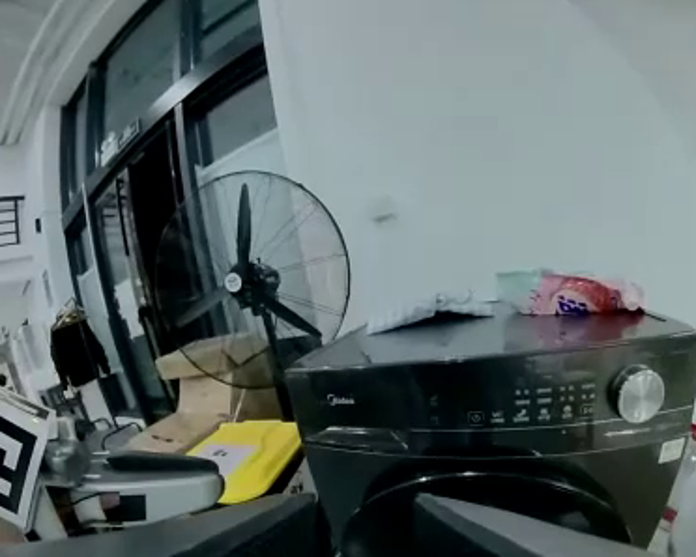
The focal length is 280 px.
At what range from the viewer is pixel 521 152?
912 mm

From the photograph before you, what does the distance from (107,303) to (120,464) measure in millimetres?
3283

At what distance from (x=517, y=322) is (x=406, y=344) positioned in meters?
0.188

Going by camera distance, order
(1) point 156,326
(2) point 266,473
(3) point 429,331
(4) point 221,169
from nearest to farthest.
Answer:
(3) point 429,331
(2) point 266,473
(4) point 221,169
(1) point 156,326

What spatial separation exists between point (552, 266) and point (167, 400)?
290.2 cm

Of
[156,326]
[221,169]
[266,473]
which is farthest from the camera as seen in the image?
[156,326]

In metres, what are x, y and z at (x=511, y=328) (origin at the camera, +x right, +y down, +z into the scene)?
(0.246, 0.064, 0.384)

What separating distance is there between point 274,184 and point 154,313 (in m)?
1.931

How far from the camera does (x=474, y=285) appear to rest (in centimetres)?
98.4

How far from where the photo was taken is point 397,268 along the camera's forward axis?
1.092 metres

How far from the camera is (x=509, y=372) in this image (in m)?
0.270

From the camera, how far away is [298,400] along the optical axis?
40.7 centimetres

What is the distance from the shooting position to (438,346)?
363 millimetres

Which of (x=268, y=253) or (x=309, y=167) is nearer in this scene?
(x=268, y=253)

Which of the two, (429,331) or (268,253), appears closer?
(429,331)

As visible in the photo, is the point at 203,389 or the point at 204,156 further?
the point at 204,156

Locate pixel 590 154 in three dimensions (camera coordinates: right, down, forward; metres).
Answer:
(0.822, -0.494, 0.816)

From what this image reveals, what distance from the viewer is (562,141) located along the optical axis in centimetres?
85.4

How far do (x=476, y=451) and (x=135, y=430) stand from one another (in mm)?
3350

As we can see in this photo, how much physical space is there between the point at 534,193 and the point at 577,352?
33.81 inches

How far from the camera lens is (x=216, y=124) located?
1.910 meters

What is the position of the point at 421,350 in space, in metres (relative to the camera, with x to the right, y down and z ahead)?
(0.098, 0.093, 0.358)

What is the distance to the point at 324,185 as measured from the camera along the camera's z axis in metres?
1.199
